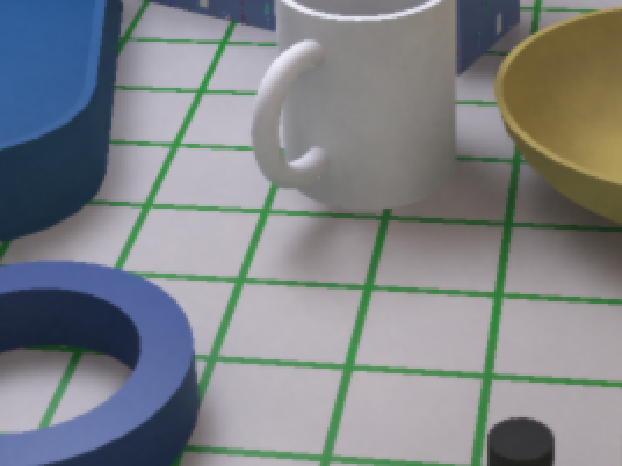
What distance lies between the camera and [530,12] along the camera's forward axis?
80.3cm

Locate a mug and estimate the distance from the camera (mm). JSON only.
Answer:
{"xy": [360, 77], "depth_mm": 634}

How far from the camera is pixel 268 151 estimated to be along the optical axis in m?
0.62

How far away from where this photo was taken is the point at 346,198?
0.66 metres

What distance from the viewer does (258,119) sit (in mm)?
617

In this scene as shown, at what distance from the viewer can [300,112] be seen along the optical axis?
0.66 metres

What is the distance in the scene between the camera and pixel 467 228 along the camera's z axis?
2.136ft

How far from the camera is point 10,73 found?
2.521 feet
